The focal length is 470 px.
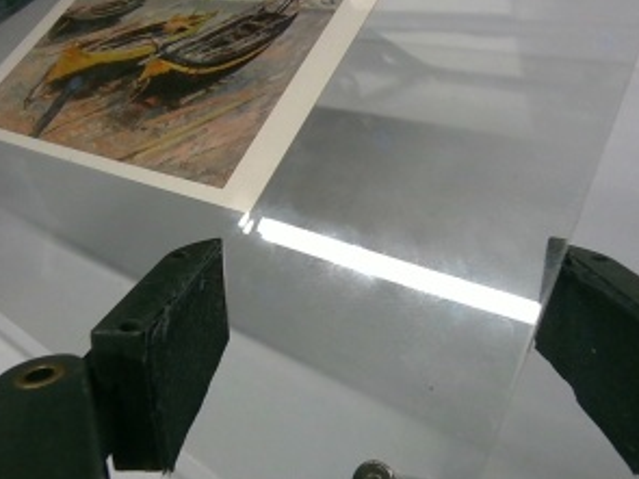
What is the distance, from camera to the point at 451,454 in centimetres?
13.7

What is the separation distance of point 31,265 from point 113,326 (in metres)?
0.211

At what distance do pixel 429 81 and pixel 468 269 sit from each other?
12.1 centimetres

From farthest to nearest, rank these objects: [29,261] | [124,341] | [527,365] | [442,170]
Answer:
[29,261]
[442,170]
[527,365]
[124,341]

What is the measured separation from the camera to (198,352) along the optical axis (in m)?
0.084

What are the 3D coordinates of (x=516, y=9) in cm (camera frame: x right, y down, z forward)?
(11.4, -13.2, 26.4)

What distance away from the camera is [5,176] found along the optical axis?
12.13 inches

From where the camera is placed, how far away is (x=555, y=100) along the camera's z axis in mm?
211

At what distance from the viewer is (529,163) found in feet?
0.636

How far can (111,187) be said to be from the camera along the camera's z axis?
0.268m

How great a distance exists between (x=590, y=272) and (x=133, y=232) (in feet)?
0.689

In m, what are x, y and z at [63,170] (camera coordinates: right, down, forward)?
(-0.155, -0.042, 0.293)

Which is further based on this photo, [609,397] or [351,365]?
[351,365]

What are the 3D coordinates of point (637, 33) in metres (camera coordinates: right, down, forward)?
(0.157, -0.102, 0.223)

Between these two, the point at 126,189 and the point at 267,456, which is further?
the point at 126,189

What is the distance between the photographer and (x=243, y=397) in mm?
167

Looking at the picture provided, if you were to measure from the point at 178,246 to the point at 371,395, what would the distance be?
0.388 feet

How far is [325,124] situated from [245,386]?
0.141m

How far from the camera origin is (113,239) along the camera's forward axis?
0.239m

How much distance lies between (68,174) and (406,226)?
8.36 inches

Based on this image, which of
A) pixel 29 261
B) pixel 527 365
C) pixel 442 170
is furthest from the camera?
pixel 29 261

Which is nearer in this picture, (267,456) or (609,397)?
(609,397)

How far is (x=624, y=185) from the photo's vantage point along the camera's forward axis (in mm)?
174
